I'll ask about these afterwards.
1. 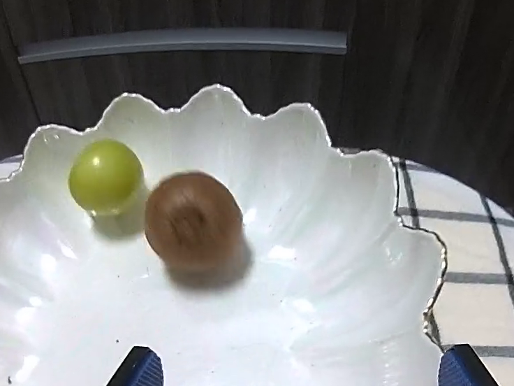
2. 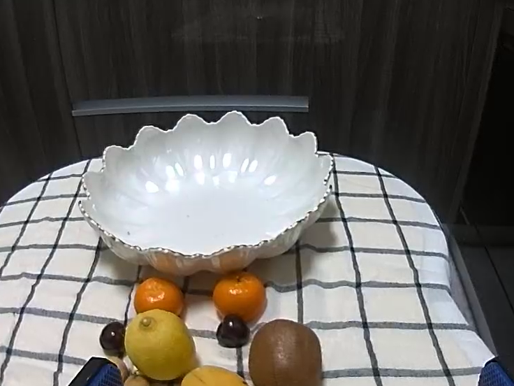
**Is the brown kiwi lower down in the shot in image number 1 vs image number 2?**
no

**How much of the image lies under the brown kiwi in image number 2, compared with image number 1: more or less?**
less

